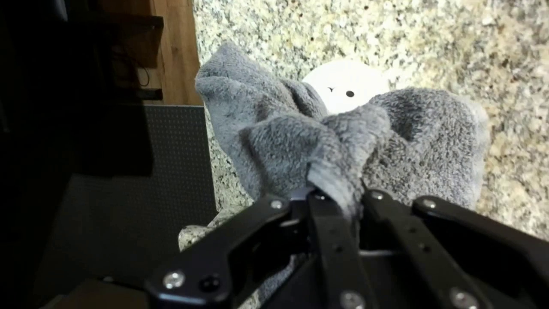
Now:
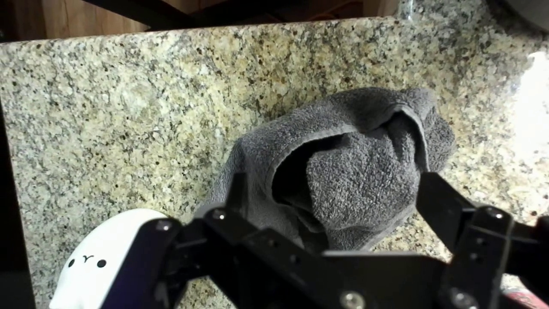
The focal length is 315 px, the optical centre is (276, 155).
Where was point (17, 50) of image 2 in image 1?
out of view
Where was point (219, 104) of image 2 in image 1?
out of view
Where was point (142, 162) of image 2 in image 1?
[346, 7]
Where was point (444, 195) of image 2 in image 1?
on the gripper
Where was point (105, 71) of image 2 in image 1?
out of view
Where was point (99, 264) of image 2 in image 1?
[348, 93]
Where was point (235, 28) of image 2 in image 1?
out of view
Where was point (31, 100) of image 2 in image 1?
out of view
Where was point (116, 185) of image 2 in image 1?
[311, 37]
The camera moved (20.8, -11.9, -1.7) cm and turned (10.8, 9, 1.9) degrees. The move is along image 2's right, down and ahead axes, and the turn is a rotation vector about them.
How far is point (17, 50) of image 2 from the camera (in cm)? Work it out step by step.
Same point in image 1: out of view, so can't triangulate
Depth ≈ 44.8 cm
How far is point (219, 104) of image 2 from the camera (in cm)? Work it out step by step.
Same point in image 1: out of view, so can't triangulate
Depth ≈ 41.4 cm
